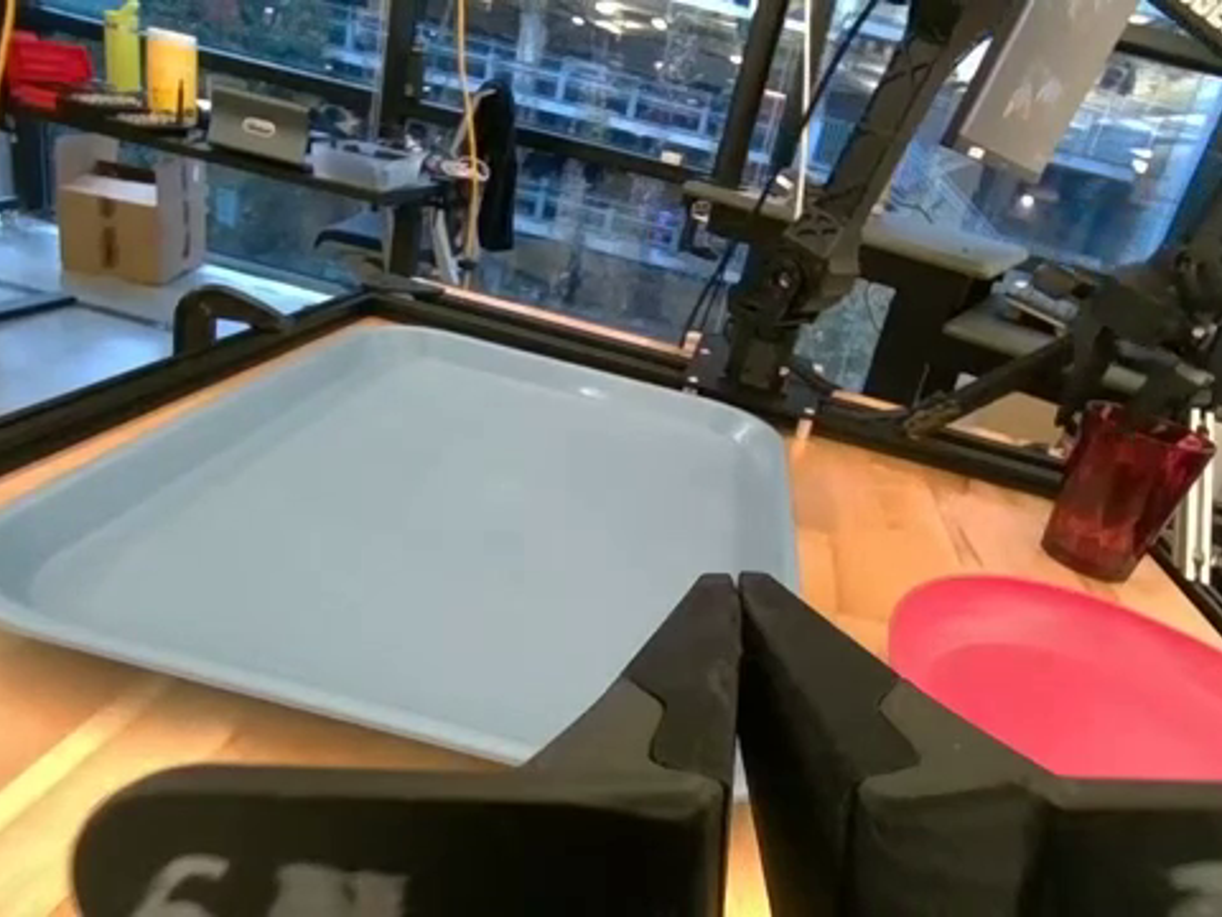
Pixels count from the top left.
The estimated length of the dark magenta cup at pixel (1118, 497) is twelve centimetres.
The camera sees the dark magenta cup at pixel (1118, 497) at a depth of fifty-nine centimetres.
